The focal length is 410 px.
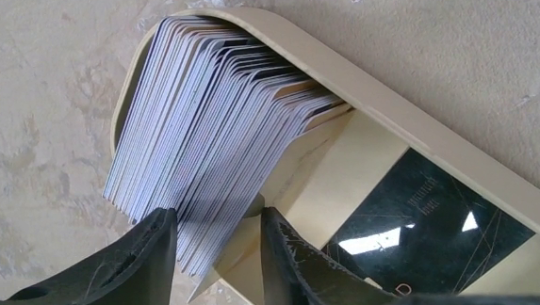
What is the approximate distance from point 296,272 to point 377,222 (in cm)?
10.3

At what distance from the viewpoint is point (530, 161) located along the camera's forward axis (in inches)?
6.02

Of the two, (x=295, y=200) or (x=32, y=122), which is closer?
(x=295, y=200)

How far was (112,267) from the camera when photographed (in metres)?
0.08

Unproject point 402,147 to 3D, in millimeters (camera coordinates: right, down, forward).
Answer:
(52, -2, 164)

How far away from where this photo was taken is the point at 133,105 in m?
0.14

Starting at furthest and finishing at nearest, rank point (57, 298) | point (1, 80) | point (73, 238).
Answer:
point (73, 238)
point (1, 80)
point (57, 298)

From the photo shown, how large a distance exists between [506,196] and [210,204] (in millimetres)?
89

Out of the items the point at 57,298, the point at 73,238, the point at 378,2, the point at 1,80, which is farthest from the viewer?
the point at 73,238

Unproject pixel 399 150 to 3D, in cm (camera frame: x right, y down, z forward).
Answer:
(5.1, -0.1, 16.5)

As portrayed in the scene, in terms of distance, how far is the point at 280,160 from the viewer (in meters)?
0.13

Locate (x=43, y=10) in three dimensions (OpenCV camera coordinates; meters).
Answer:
(-0.131, -0.082, 0.223)

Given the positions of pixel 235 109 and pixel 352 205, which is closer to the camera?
pixel 235 109

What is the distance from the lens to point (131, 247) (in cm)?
9.9

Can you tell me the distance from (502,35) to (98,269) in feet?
0.48

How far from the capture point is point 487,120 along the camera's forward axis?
0.504ft

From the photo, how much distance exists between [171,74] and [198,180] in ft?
0.12

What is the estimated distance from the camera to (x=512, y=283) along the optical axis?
0.553ft

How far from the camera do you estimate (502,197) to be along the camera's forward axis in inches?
4.45

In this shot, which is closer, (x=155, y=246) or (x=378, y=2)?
(x=155, y=246)

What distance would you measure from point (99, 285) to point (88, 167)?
19.8 centimetres

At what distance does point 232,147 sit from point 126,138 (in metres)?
0.04

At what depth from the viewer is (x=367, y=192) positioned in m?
0.18
